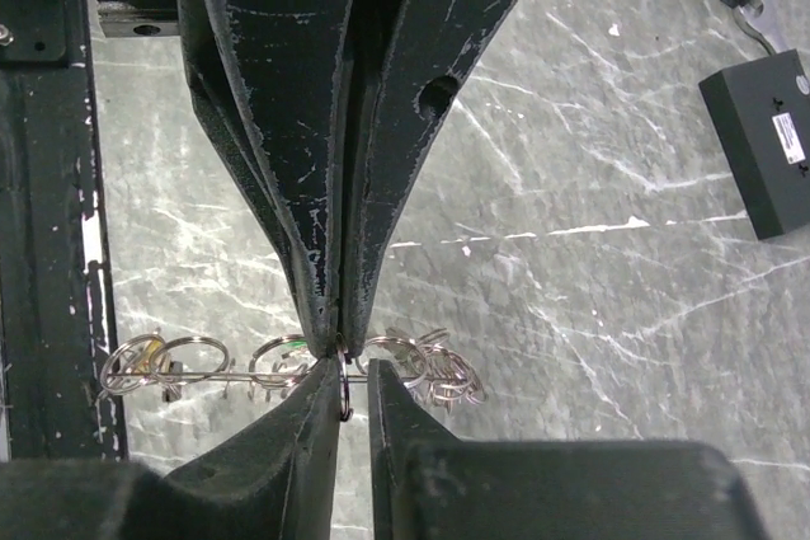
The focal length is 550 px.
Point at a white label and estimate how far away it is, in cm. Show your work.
Location: (783, 121)
Endpoints: (780, 115), (797, 161)
Apparent size = sqrt((797 - 780)^2 + (161 - 115)^2) = 49 px
Actual size ≈ 4.6 cm
Depth = focal length * actual size / apparent size = 550 * 4.6 / 49 = 51.6 cm
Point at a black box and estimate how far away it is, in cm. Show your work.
Location: (757, 94)
Endpoints: (745, 63), (808, 223)
Apparent size = sqrt((808 - 745)^2 + (223 - 63)^2) = 172 px
Actual size ≈ 15.6 cm
Depth = focal length * actual size / apparent size = 550 * 15.6 / 172 = 49.9 cm
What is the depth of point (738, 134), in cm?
49.5
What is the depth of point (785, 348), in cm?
50.3
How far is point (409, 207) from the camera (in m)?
0.422
